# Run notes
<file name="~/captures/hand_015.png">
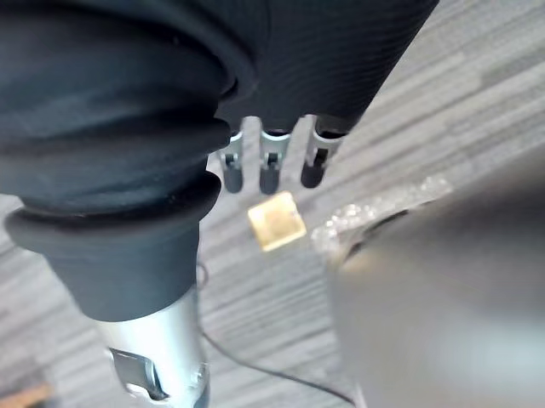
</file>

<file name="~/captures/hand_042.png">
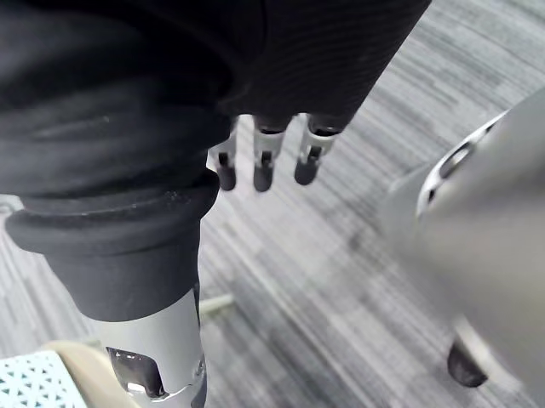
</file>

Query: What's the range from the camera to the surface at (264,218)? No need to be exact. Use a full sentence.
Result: Relative to the camera, the surface at (264,218) sits at a depth of 63 cm.
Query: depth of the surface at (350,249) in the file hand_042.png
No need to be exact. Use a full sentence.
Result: The camera is separated from the surface at (350,249) in the file hand_042.png by 55 cm.
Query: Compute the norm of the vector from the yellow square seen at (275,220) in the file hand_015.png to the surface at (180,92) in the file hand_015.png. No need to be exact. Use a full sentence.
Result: The vector from the yellow square seen at (275,220) in the file hand_015.png to the surface at (180,92) in the file hand_015.png has a length of 57 cm.
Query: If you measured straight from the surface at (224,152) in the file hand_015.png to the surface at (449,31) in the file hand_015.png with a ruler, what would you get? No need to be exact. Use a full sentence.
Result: The straight-line distance between the surface at (224,152) in the file hand_015.png and the surface at (449,31) in the file hand_015.png is 68 cm.
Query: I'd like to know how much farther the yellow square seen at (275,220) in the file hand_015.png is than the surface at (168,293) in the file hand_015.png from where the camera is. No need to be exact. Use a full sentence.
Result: Relative to the camera, the yellow square seen at (275,220) in the file hand_015.png is deeper than the surface at (168,293) in the file hand_015.png by 55 cm.
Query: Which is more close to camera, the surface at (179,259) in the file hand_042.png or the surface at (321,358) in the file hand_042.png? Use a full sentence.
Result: Comparing the surface at (179,259) in the file hand_042.png with the surface at (321,358) in the file hand_042.png, the nearer to the camera is the surface at (179,259) in the file hand_042.png.
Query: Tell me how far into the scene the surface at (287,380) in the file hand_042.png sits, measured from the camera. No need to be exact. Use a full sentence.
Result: The range from the camera to the surface at (287,380) in the file hand_042.png is 57 cm.
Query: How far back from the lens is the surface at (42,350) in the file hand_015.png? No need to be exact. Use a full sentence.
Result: The surface at (42,350) in the file hand_015.png has a depth from the camera of 74 cm.
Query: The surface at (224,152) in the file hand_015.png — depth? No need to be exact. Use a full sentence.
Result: The z-distance from the camera to the surface at (224,152) in the file hand_015.png is 14 cm.
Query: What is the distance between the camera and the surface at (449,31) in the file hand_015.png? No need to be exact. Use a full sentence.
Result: Along the camera's viewing axis, the surface at (449,31) in the file hand_015.png is 54 cm out.
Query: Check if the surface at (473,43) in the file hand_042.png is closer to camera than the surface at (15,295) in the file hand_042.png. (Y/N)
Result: Y.
